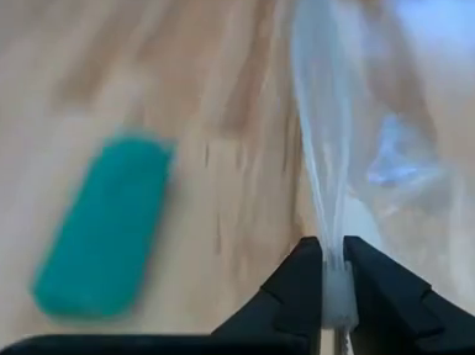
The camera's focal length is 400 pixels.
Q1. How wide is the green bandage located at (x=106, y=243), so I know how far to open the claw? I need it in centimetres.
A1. approx. 4.9 cm

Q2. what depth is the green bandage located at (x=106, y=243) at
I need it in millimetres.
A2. approx. 205 mm

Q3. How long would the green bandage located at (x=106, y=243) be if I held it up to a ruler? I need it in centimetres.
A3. approx. 11.2 cm

